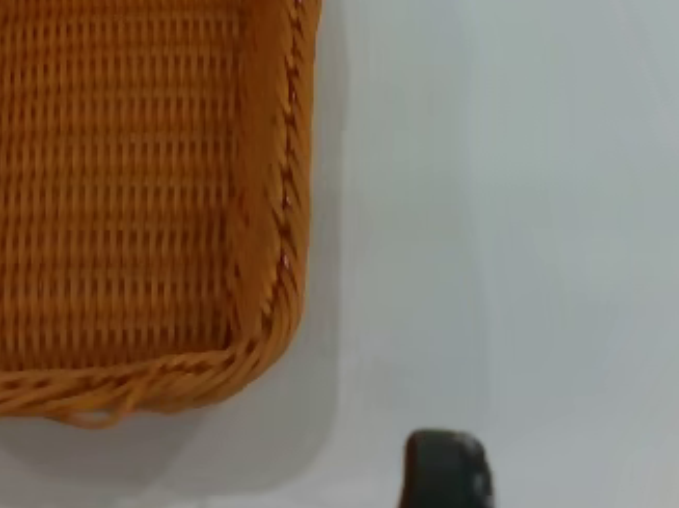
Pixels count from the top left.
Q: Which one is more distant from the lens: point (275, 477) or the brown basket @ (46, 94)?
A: the brown basket @ (46, 94)
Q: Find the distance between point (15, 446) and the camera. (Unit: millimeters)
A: 493 mm
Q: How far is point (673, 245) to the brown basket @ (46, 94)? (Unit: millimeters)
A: 284 mm
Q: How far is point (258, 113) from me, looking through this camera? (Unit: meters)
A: 0.524 m
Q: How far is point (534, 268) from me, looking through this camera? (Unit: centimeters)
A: 52.3 cm
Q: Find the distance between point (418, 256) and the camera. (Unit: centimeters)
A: 52.6 cm
